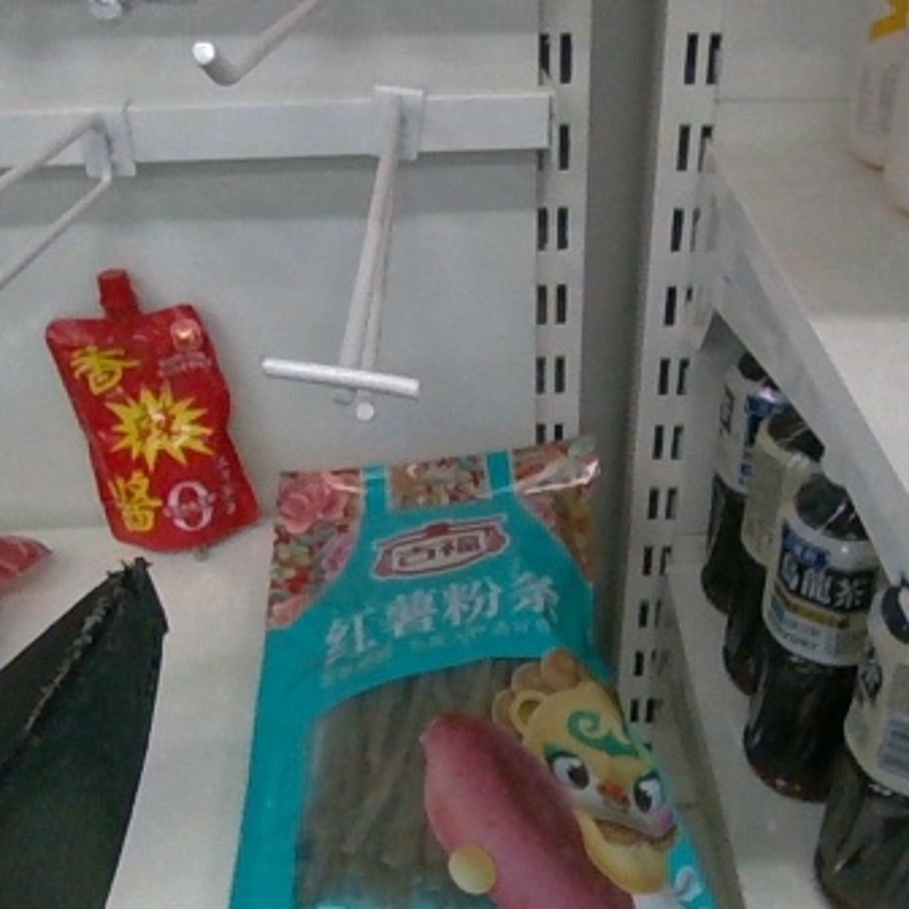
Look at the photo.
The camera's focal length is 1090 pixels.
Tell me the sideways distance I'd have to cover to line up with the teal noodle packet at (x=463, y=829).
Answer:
Left: 0.9 inches.
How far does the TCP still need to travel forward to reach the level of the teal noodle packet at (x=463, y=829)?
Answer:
Roughly 8.3 inches.
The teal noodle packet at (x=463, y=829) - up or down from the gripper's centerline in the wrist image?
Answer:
Down.
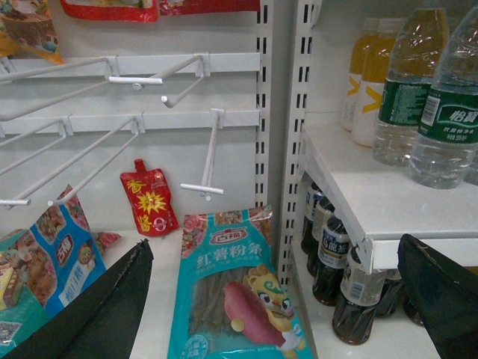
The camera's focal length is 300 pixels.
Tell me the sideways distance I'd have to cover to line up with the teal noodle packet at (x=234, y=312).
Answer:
Left: 0.9 inches.
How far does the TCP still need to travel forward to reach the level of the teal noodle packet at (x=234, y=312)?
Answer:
Roughly 8.4 inches.
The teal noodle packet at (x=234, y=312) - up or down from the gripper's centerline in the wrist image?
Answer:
Down.
